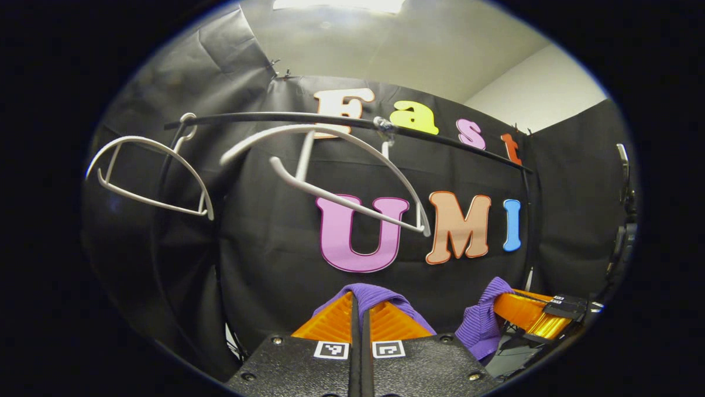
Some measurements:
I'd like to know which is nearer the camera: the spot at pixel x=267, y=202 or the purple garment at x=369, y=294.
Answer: the purple garment at x=369, y=294
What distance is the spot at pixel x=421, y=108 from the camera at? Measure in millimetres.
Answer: 796 mm
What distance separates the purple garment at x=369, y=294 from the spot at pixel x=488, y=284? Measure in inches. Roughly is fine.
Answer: 32 in
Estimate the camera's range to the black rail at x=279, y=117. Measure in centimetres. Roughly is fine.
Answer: 26 cm
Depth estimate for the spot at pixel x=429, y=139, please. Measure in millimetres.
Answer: 315 mm
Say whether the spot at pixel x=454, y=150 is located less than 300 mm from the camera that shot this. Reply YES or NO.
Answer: NO
